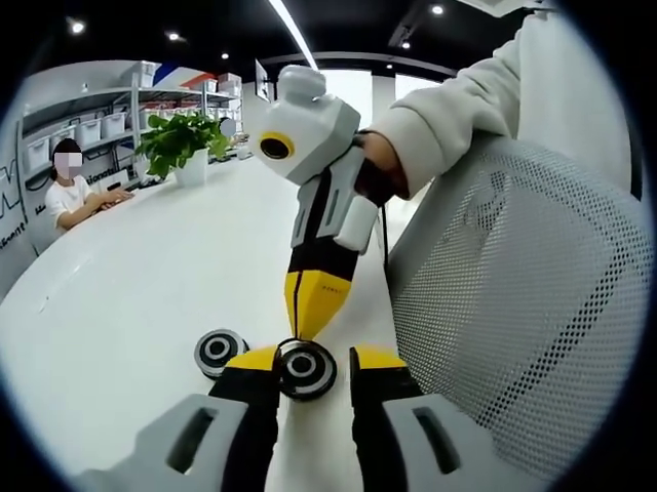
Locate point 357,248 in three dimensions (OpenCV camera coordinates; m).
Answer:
(0.021, -0.001, 0.132)

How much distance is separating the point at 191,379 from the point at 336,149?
0.209 m

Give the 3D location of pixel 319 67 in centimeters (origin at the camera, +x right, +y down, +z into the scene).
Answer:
(-10.7, -453.4, 394.0)

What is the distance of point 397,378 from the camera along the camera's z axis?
0.248 feet

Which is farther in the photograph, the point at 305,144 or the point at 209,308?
the point at 209,308

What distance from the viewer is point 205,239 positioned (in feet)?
1.039

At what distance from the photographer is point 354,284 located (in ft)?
0.749

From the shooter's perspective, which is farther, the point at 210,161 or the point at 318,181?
the point at 210,161

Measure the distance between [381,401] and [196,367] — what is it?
152mm

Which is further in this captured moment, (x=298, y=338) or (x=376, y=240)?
(x=376, y=240)

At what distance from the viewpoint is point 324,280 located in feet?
0.418

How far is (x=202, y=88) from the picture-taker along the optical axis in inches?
92.60

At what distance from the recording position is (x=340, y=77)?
4.120 m

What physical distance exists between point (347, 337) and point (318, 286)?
0.072 metres

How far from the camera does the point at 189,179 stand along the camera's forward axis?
0.653 metres

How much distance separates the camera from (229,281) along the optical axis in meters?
0.231

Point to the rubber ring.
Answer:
[309,394]

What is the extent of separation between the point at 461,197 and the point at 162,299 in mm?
347
